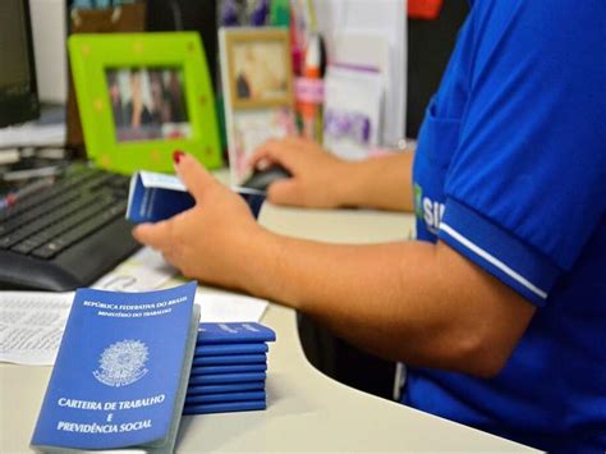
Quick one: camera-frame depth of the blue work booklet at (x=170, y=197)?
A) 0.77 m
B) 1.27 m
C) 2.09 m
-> B
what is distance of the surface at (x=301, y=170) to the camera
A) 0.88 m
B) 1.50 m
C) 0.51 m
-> B
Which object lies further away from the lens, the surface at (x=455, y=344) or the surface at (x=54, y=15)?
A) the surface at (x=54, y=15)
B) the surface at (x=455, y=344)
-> A
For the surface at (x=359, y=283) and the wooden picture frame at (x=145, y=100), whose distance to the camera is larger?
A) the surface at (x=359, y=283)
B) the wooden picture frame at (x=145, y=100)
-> B
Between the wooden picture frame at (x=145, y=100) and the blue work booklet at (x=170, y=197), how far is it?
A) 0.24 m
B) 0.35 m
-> B
